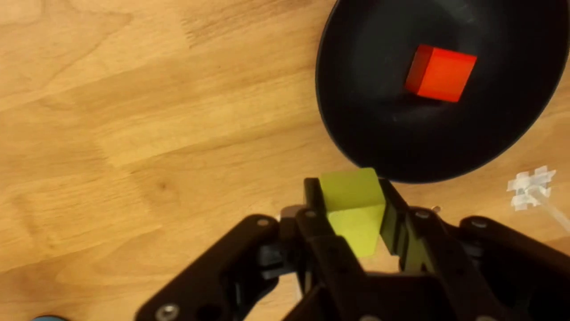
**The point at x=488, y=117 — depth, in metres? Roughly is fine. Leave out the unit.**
0.26

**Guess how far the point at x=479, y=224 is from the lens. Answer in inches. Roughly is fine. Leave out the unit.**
5

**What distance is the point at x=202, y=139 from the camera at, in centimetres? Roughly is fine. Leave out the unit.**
30

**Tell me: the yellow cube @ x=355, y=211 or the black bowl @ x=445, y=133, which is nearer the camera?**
yellow cube

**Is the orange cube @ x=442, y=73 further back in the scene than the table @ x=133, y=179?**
No

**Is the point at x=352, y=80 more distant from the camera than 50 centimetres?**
No

